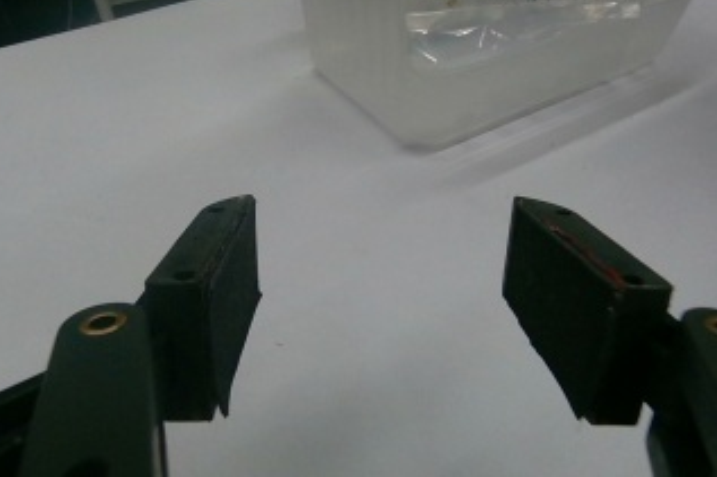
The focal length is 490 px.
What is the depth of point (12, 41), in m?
1.336
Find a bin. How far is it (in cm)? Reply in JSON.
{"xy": [444, 71], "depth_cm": 23.1}
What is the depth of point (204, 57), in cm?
35.4
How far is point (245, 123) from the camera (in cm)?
29.5
